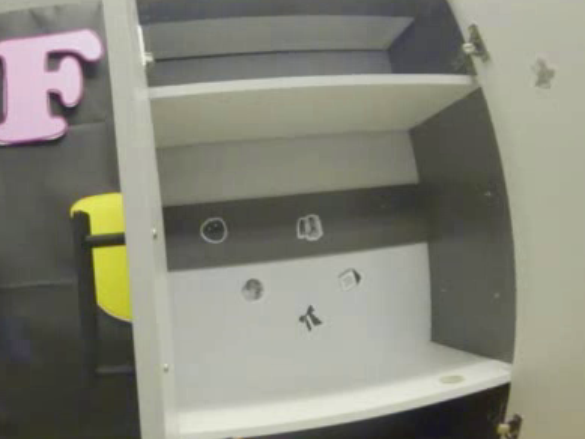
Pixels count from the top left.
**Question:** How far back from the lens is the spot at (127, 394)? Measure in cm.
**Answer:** Approximately 82 cm.

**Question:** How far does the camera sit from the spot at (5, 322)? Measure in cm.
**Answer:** 73 cm or so.

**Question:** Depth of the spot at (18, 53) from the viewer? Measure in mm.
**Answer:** Maybe 765 mm.

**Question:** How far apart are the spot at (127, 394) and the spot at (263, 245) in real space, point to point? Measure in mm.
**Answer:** It comes to 422 mm.

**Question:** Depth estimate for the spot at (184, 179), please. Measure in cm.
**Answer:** Around 71 cm.

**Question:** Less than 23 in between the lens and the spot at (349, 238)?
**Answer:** No

